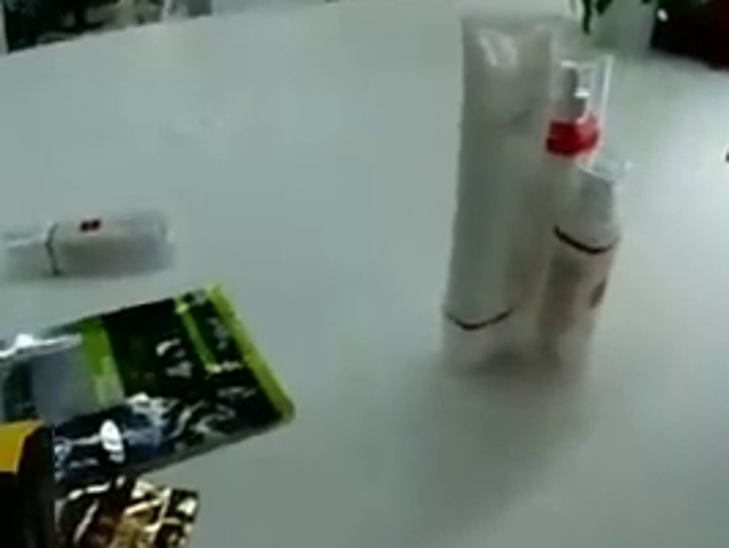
**What's the z-distance of the surface at (231, 91) from the camera?**
That's 69.0 centimetres.

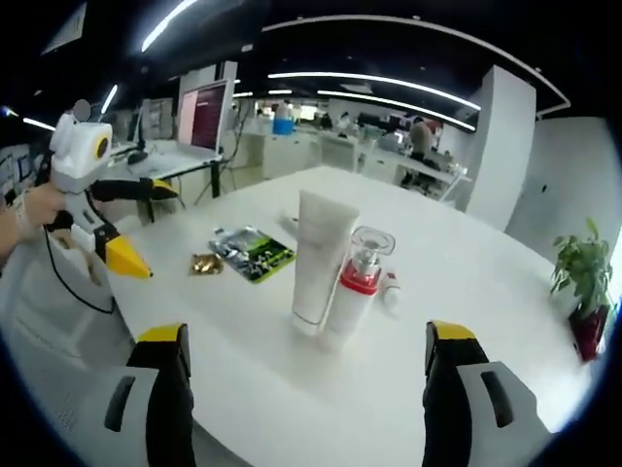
**What's the z-distance of the surface at (321, 367) from the camera?**
That's 21.9 centimetres.

